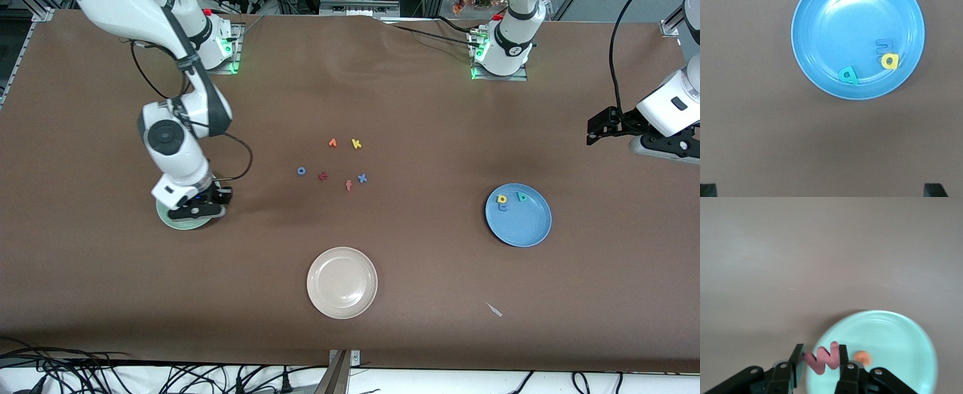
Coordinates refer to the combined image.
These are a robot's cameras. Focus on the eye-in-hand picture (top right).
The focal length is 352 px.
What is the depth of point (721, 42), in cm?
55.1
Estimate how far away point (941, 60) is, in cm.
54.5
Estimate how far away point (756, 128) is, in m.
0.569
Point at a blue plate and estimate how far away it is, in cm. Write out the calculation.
Position in the image: (842, 19)
Opposite edges: (790, 33), (925, 33)
Apparent size = 925 - 790 = 135 px
Actual size ≈ 20.0 cm
Depth = focal length * actual size / apparent size = 352 * 20.0 / 135 = 52.1 cm
